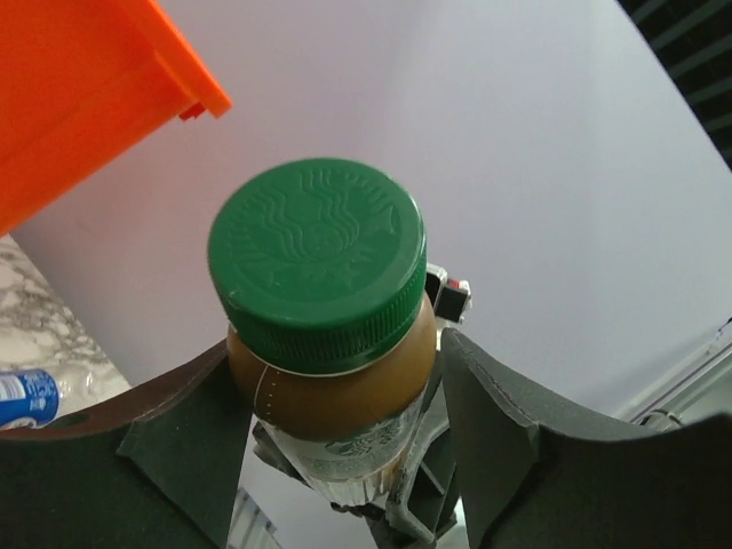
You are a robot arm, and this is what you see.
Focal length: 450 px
> In a nearest-first ordering of the crushed blue-label bottle seen at [29, 391] and the green cap seen at [318, 245] by distance from the camera, would placing the green cap seen at [318, 245] second be wrong or correct?
Wrong
> After exchanging the positions of the green cap seen at [318, 245] and the crushed blue-label bottle seen at [29, 391], would the camera see the crushed blue-label bottle seen at [29, 391] as the more distant of the two?
No
> With y pointing up, when moving the mouse from the crushed blue-label bottle seen at [29, 391] to the green cap seen at [318, 245], is the vertical offset negative or positive?
Positive
> If I nudge the crushed blue-label bottle seen at [29, 391] horizontally to increase its separation from the gripper, does it move left or right?
Left
> Someone named the side of the green cap seen at [318, 245] that the crushed blue-label bottle seen at [29, 391] is on and got it right. Which side did they name, right or left?
Left
